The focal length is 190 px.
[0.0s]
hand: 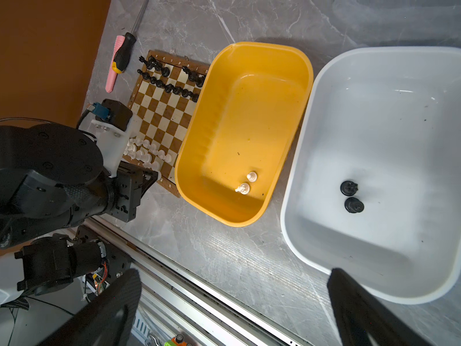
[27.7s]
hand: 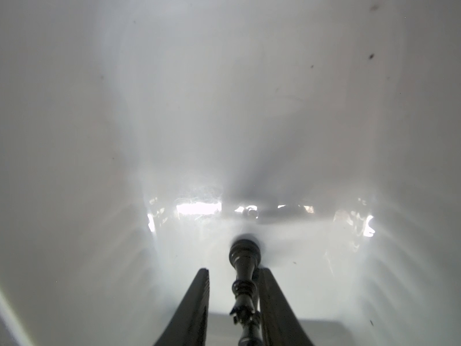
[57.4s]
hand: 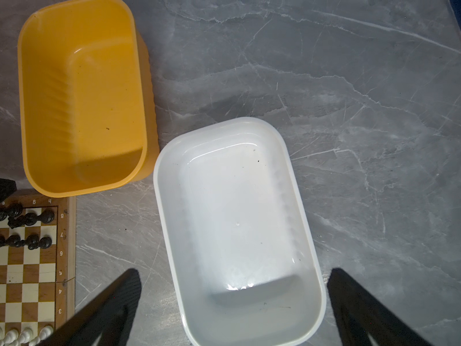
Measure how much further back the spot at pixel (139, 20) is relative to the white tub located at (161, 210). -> 9.3 centimeters
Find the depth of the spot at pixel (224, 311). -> 27.5 centimeters
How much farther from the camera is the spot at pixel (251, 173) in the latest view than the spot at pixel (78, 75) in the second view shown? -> 20.9 centimeters
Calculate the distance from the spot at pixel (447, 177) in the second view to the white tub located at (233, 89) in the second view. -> 9.2 centimeters
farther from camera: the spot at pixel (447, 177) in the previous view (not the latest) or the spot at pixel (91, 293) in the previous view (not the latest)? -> The spot at pixel (91, 293) in the previous view (not the latest)
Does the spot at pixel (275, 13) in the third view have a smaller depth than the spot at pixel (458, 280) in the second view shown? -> Nope
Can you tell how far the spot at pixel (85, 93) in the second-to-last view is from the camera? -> 8.4 centimeters
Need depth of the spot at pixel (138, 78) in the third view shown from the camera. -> 24.6 centimeters
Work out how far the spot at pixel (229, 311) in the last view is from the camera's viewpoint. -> 27.6 centimeters
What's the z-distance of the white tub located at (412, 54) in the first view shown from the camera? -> 20.2 centimeters
